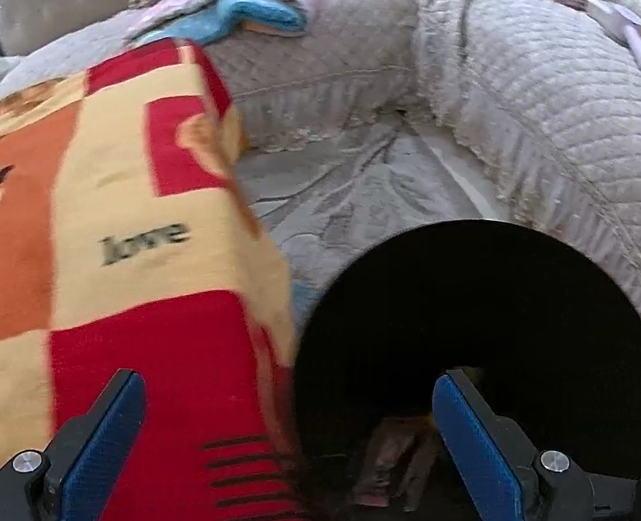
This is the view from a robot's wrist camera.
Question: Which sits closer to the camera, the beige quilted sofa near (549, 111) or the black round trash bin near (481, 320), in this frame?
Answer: black round trash bin

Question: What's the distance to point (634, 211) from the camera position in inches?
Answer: 18.1

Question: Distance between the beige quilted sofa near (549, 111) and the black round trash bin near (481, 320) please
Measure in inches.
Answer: 20.7

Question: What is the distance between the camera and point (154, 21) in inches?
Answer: 33.0

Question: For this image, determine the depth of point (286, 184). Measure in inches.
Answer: 40.4

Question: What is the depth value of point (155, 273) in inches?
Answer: 8.5

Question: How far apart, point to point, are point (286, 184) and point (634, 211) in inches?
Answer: 30.9

